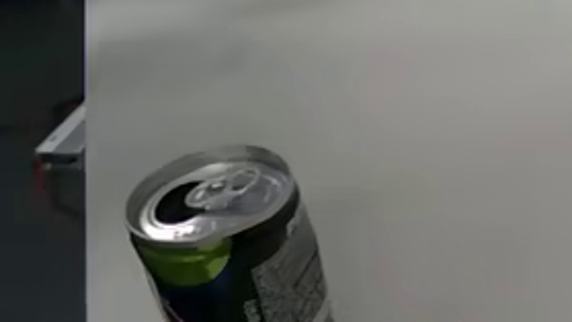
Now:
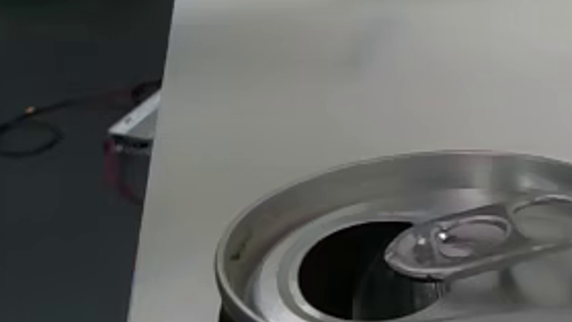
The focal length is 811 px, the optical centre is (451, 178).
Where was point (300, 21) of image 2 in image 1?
[184, 41]
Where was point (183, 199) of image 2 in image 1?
[111, 177]
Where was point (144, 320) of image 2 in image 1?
[96, 249]
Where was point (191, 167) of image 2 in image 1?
[114, 155]
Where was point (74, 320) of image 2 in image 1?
out of view
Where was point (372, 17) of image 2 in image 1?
[238, 31]
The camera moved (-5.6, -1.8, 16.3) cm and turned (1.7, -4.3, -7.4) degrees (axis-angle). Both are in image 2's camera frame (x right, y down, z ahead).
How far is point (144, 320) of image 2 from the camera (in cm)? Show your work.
Match in image 1: (96, 249)
Lens distortion: small
Corrected for the turn = (96, 249) rotated by (-1.7, 4.3, 7.4) degrees = (158, 230)
Parallax in y = 230 - 320 = -90 px
Pixels from centre = 230 - 178 = 52 px
Depth = (focal length · move down - pixels from centre · move ahead) / parallax = (811 · (-1.8) - 52 · 16.3) / (-90) = (-1459.8 - 847.6) / (-90) = -2307.4 / (-90) = 25.6 cm
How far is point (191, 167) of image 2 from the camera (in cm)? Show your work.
Match in image 1: (114, 155)
Lens distortion: small
Corrected for the turn = (114, 155) rotated by (-1.7, 4.3, 7.4) degrees = (188, 141)
Parallax in y = 141 - 167 = -26 px
Pixels from centre = 141 - 178 = -37 px
Depth = (focal length · move down - pixels from centre · move ahead) / parallax = (811 · (-1.8) - (-37) · 16.3) / (-26) = (-1459.8 - (-603.1)) / (-26) = -856.7 / (-26) = 33.0 cm
